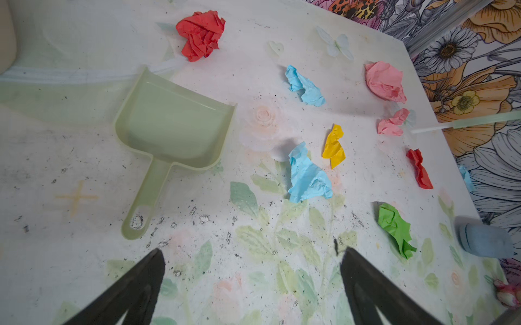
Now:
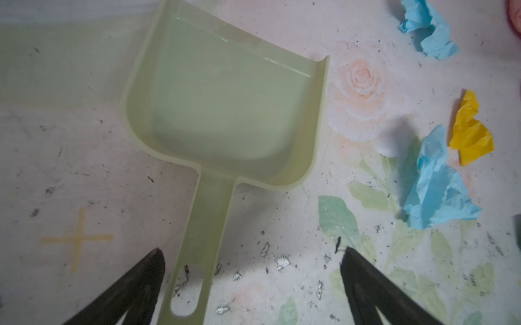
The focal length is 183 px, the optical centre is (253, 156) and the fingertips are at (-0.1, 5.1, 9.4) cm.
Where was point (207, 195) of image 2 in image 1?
[154, 170]
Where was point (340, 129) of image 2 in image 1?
[247, 144]
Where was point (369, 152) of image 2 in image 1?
[266, 158]
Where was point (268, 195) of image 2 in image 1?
[197, 179]
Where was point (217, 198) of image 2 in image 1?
[160, 171]
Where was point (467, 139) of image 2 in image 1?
[331, 152]
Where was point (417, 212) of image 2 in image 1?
[296, 193]
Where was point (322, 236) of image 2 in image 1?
[232, 205]
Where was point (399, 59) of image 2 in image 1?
[288, 106]
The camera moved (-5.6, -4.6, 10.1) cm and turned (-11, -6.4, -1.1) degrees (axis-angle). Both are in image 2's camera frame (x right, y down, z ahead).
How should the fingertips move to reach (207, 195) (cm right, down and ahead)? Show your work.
Same point in image 1: (154, 170)
Lens distortion: small
Corrected for the turn = (154, 170) rotated by (11, 6.4, 1.1) degrees = (179, 133)
Disparity in y = 133 - 195 = -62 px
Pixels from centre = 133 - 156 = -23 px
Depth = (focal length · move down - pixels from centre · move ahead) / disparity = (183 · (-4.6) - (-23) · 10.1) / (-62) = (-841.8 - (-232.3)) / (-62) = -609.5 / (-62) = 9.8 cm
Right of the camera = (x - centre x) · depth / focal length = (207 - 253) · 9.8 / 183 = -2.5 cm
Down from the camera = (y - centre y) · depth / focal length = (195 - 156) · 9.8 / 183 = 2.1 cm
Offset = (right, down, depth) - fingertips = (-2.5, 2.1, 9.8) - (-0.1, 5.1, 9.4) = (-2.4, -3.0, 0.4) cm
Between the fingers? no
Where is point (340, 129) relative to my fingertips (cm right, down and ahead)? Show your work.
Same point in image 1: (247, 144)
Lens distortion: small
Corrected for the turn = (247, 144) rotated by (11, 6.4, 1.1) degrees = (268, 108)
Disparity in x = 268 - 340 = -72 px
Pixels from centre = 268 - 253 = 15 px
Depth = (focal length · move right - pixels from centre · move ahead) / disparity = (183 · (-5.6) - 15 · 10.1) / (-72) = (-1024.8 - 151.5) / (-72) = -1176.3 / (-72) = 16.3 cm
Right of the camera ≈ 7.7 cm
Down from the camera ≈ -2.2 cm
Offset = (right, down, depth) - fingertips = (7.7, -2.2, 16.3) - (-0.1, 5.1, 9.4) = (7.8, -7.3, 6.9) cm
Between the fingers? no
